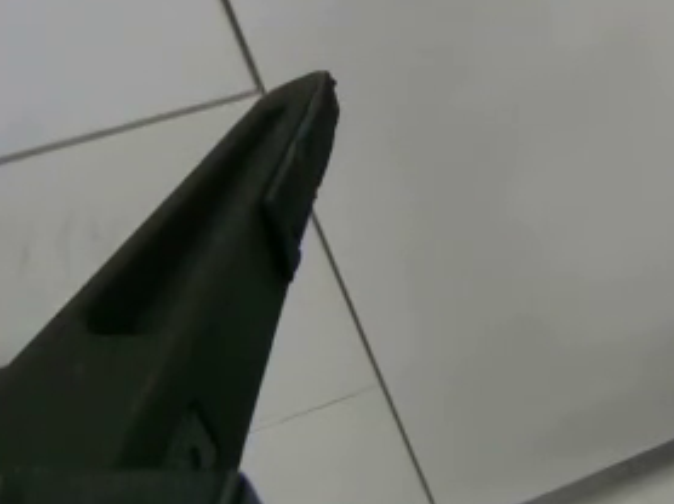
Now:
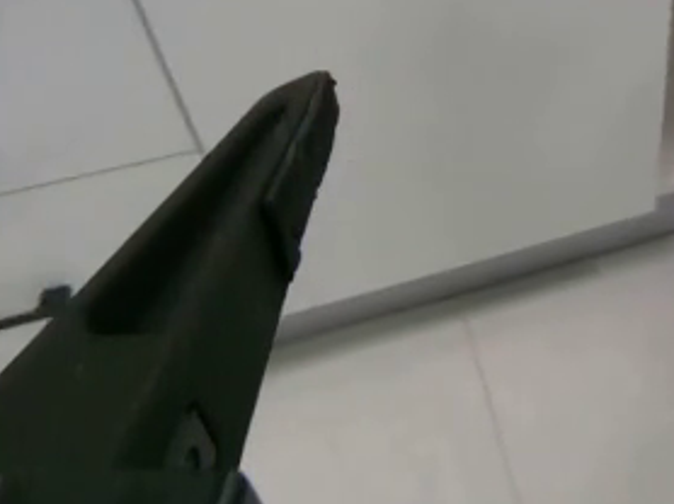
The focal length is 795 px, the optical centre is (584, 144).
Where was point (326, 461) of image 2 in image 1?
out of view
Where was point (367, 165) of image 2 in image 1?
[575, 369]
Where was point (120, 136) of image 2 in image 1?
[285, 392]
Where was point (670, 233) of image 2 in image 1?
out of view
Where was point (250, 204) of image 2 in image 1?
on the gripper
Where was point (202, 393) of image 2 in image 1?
on the gripper
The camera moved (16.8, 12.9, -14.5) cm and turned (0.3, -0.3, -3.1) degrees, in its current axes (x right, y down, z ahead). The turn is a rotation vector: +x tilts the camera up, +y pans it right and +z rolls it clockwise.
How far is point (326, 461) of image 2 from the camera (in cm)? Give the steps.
Match in image 1: out of view, so can't triangulate
Depth by eye ≈ 73.0 cm
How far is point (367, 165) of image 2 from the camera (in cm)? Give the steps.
Match in image 1: (575, 369)
Lens distortion: small
Without the rotation = (575, 369) rotated by (-0.3, 0.3, 3.1) degrees = (567, 373)
Shift in y = 373 − 165 = 208 px
Pixels from centre = 373 − 144 = 229 px
Depth = (focal length × move down − pixels from centre × move ahead) ÷ shift = (795 × 12.9 − 229 × (-14.5)) ÷ 208 = (10255.5 − (-3320.5)) ÷ 208 = 13576 ÷ 208 = 65.3 cm
